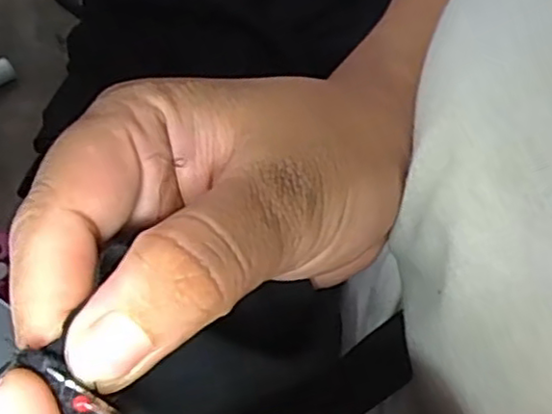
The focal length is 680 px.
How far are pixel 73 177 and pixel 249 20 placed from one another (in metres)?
0.419

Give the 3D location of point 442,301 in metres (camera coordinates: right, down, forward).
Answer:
(0.046, 0.026, 0.185)

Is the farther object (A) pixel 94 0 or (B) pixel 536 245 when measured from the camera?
(A) pixel 94 0

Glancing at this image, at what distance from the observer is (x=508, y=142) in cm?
15.7

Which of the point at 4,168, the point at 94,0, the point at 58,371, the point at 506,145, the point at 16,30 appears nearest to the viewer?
the point at 58,371

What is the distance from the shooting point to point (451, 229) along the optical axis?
172 millimetres

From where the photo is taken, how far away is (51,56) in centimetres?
137.6

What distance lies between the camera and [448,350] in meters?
0.187

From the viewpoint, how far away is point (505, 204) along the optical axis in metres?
0.157

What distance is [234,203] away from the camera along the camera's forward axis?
0.488ft

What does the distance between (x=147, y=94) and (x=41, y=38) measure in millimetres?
1332

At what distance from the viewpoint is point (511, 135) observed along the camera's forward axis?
0.513 feet

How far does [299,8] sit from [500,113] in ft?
1.426

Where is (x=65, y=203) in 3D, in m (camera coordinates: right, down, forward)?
(-0.046, -0.001, 0.150)

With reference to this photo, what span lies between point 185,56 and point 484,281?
16.37 inches

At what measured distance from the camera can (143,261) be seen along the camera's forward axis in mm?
137

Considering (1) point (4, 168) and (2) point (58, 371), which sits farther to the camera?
(1) point (4, 168)

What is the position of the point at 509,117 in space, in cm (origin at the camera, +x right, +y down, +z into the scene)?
(5.4, -2.1, 15.7)

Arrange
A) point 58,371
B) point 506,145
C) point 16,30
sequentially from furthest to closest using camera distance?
point 16,30 → point 506,145 → point 58,371

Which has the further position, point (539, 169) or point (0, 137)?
point (0, 137)

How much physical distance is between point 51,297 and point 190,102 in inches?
2.46

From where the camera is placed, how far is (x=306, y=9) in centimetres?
56.8
